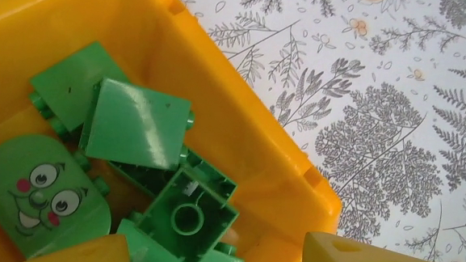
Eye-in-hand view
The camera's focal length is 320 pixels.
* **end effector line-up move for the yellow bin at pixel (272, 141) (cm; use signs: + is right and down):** [2, -1]
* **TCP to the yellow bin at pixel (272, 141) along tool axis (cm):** 4
